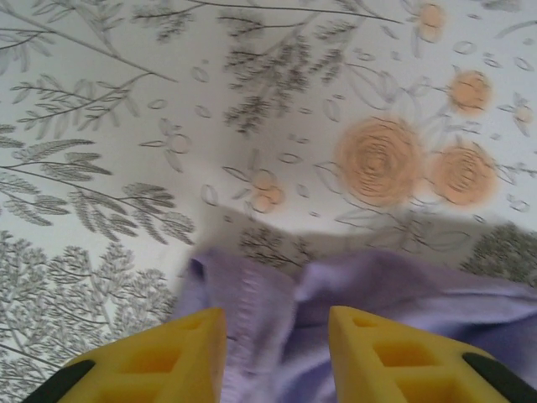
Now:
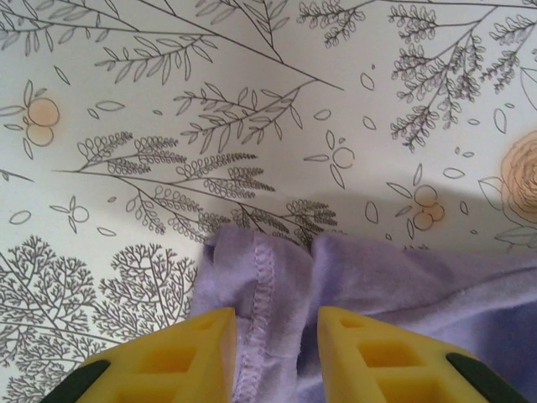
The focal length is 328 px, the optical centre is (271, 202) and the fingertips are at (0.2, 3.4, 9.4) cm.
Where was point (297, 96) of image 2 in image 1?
[132, 88]
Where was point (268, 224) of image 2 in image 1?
[106, 206]
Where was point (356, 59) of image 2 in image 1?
[188, 54]
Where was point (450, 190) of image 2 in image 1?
[288, 174]
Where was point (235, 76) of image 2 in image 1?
[71, 69]
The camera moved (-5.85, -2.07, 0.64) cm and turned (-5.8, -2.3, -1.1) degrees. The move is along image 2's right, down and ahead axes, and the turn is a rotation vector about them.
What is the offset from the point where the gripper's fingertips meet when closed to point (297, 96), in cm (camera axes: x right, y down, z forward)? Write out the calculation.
Match in image 1: (132, 88)
Lens distortion: small
Without the rotation = (132, 88) rotated by (5.8, 2.3, 1.1) degrees = (144, 49)
Parallax in x = 144 - 297 = -153 px
Pixels from centre = 144 - 271 = -127 px
Depth = (focal length * move right - pixels from centre * move ahead) / parallax = (328 * (-5.85) - (-127) * 0.64) / (-153) = (-1918.8 - (-81.28)) / (-153) = -1837.52 / (-153) = 12.0 cm
Right of the camera = (x - centre x) * depth / focal length = (297 - 271) * 12.0 / 328 = 1.0 cm
Down from the camera = (y - centre y) * depth / focal length = (96 - 202) * 12.0 / 328 = -3.9 cm
Offset = (right, down, depth) - fingertips = (1.0, -3.9, 12.0) - (0.2, 3.4, 9.4) = (0.8, -7.3, 2.6) cm
Is that point where the fingertips would close? no
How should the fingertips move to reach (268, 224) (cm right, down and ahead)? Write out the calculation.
Match in image 1: (106, 206)
Lens distortion: small
Without the rotation = (106, 206) rotated by (5.8, 2.3, 1.1) degrees = (122, 170)
Parallax in x = 122 - 268 = -146 px
Pixels from centre = 122 - 271 = -149 px
Depth = (focal length * move right - pixels from centre * move ahead) / parallax = (328 * (-5.85) - (-149) * 0.64) / (-146) = (-1918.8 - (-95.36)) / (-146) = -1823.44 / (-146) = 12.5 cm
Right of the camera = (x - centre x) * depth / focal length = (268 - 271) * 12.5 / 328 = -0.1 cm
Down from the camera = (y - centre y) * depth / focal length = (224 - 202) * 12.5 / 328 = 0.8 cm
Offset = (right, down, depth) - fingertips = (-0.1, 0.8, 12.5) - (0.2, 3.4, 9.4) = (-0.3, -2.6, 3.1) cm
Is that point where the fingertips would close? no
